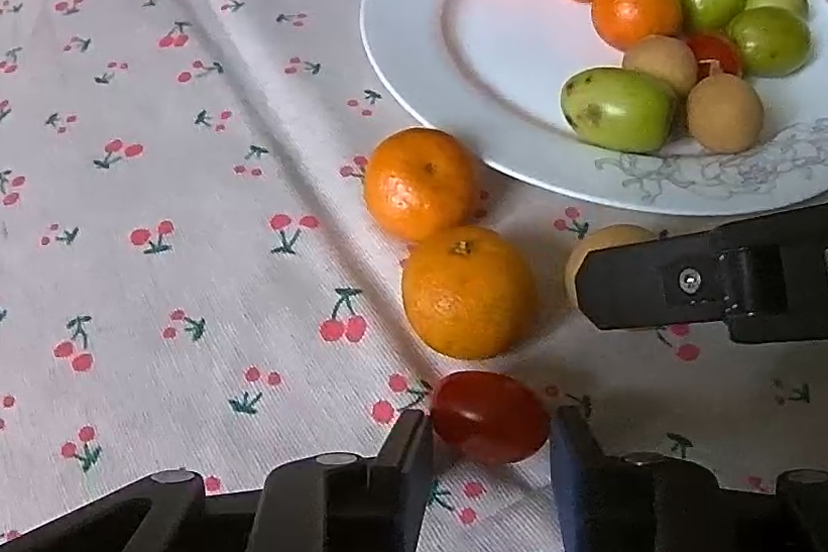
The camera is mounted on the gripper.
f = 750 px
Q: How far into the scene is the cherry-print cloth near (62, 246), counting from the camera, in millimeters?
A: 202 millimeters
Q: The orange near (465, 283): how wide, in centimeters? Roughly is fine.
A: 3 centimeters
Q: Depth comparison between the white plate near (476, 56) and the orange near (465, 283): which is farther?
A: the white plate
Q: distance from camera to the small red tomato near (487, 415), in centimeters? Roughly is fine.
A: 15 centimeters
